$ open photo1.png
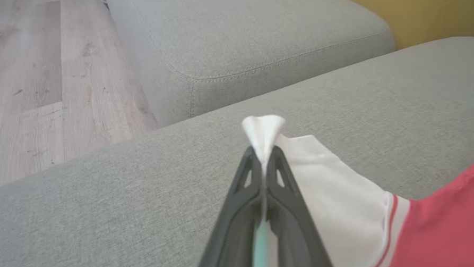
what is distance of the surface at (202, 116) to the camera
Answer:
328 millimeters
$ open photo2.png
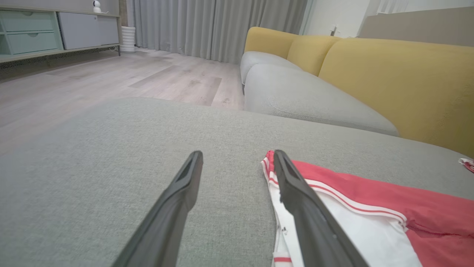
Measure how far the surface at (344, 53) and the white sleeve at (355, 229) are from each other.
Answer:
1420 millimeters
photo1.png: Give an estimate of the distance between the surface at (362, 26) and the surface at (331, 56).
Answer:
131 millimeters
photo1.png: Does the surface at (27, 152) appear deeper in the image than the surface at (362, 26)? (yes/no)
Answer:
yes
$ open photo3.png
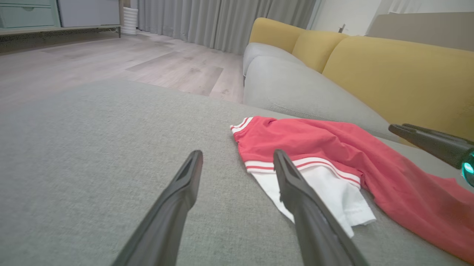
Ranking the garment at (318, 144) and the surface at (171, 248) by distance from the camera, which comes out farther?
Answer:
the garment at (318, 144)
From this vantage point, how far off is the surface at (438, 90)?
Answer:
600 millimeters
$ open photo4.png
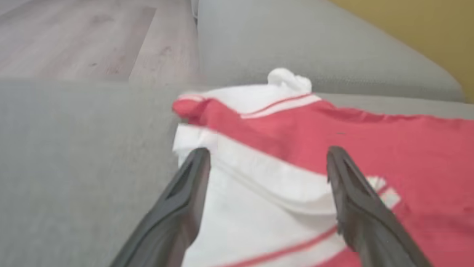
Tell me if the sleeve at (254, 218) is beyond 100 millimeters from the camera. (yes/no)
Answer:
yes
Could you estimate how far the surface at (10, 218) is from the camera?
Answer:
177 millimeters
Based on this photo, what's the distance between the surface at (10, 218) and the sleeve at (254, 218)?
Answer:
137 millimeters
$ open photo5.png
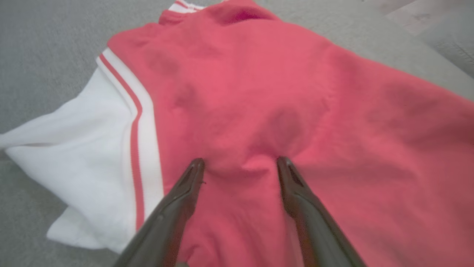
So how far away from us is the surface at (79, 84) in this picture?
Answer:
154 millimeters
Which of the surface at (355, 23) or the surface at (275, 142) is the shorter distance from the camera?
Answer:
the surface at (275, 142)
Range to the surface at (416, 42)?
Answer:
203 millimeters
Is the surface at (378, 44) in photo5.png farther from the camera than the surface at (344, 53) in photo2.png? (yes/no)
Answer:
no
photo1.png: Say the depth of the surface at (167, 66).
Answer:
481 millimeters
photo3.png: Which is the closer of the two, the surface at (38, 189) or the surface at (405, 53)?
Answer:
the surface at (38, 189)
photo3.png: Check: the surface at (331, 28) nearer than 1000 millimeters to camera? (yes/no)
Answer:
no
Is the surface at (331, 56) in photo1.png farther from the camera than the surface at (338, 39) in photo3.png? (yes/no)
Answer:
no
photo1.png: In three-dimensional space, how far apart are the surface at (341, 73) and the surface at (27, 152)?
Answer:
899 millimeters
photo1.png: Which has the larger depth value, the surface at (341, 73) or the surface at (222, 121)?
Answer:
the surface at (341, 73)
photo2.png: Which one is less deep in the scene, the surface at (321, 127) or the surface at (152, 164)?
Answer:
the surface at (152, 164)
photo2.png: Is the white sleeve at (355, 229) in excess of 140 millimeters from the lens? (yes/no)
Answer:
yes
